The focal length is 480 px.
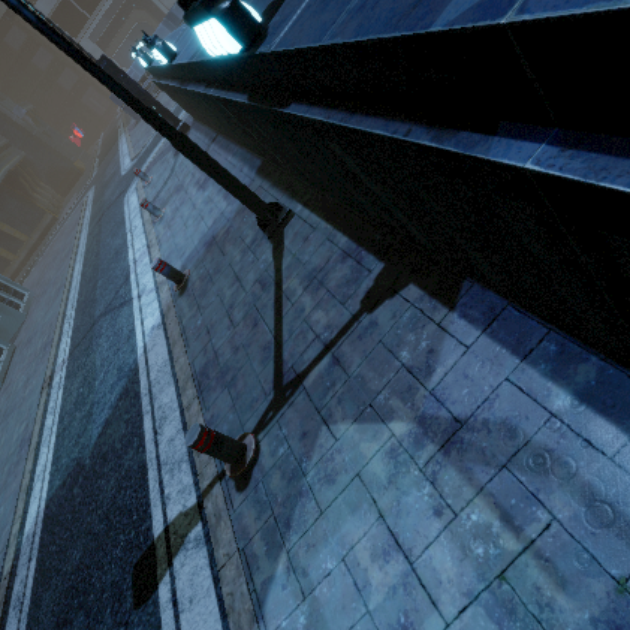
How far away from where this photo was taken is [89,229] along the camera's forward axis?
23334mm

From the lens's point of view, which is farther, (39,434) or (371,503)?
(39,434)

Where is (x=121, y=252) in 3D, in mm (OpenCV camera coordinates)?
(-5609, -1757, 14794)

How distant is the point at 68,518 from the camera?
720 centimetres

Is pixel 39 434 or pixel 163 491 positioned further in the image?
pixel 39 434

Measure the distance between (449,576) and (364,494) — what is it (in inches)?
35.5

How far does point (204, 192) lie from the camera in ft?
37.2

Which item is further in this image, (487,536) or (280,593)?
(280,593)

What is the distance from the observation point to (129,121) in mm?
39233

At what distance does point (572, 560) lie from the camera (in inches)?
85.7

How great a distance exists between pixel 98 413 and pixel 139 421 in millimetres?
2038

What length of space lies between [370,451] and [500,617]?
1.47m

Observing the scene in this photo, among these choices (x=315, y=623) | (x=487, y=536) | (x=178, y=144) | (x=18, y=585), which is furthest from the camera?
(x=18, y=585)

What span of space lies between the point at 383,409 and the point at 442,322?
0.82m

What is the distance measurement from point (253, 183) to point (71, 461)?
19.2ft

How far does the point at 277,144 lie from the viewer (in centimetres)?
573

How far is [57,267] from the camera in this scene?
24.4 meters

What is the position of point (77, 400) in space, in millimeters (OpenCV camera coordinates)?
(-4857, 1809, 10143)

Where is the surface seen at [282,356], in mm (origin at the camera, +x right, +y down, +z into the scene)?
(-340, 474, 5182)

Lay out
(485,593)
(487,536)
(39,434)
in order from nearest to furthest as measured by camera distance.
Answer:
1. (485,593)
2. (487,536)
3. (39,434)

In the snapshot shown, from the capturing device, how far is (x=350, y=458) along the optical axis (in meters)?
3.64

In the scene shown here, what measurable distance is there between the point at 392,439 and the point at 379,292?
156 cm

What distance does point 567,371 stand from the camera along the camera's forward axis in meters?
2.72
